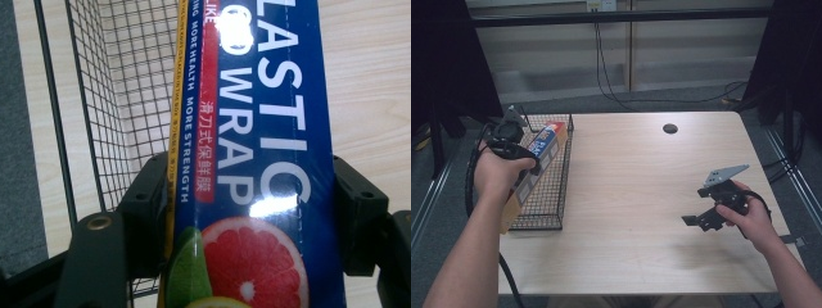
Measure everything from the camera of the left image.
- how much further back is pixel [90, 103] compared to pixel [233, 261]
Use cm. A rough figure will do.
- 20 centimetres
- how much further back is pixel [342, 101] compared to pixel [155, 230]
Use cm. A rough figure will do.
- 20 centimetres
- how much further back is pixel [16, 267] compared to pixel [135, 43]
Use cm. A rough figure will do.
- 62 centimetres
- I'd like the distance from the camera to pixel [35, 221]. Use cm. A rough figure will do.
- 90 centimetres
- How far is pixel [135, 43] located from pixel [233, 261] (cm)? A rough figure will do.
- 26 centimetres
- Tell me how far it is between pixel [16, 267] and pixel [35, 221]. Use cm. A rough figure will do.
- 15 centimetres
